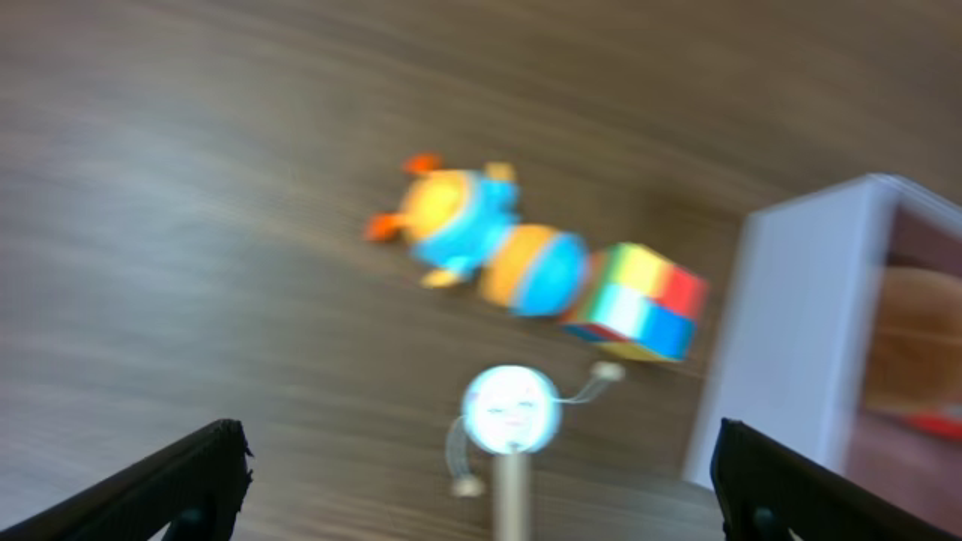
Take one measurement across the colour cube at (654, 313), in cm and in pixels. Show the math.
Physical size ~ 6.1 cm
Edges: (591, 281), (691, 332)
Size in pixels = sqrt((691 - 591)**2 + (332 - 281)**2) = 112 px
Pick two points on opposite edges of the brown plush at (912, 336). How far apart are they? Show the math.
Physical size ~ 8.4 cm
Edges: (912, 268), (912, 412)
Size in pixels = 412 - 268 = 144 px
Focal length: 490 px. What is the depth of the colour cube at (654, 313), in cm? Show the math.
Distance from the camera = focal length * physical size / size in pixels = 490 * 6.1 / 112 = 26.7 cm
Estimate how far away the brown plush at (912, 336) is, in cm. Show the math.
Distance from the camera = focal length * physical size / size in pixels = 490 * 8.4 / 144 = 28.6 cm
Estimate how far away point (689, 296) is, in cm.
27.0
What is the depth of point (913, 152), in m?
0.398
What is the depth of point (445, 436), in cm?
27.7
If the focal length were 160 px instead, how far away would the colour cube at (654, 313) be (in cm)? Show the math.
Distance from the camera = focal length * physical size / size in pixels = 160 * 6.1 / 112 = 8.7 cm
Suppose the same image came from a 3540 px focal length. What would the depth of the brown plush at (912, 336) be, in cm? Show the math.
Distance from the camera = focal length * physical size / size in pixels = 3540 * 8.4 / 144 = 206.5 cm
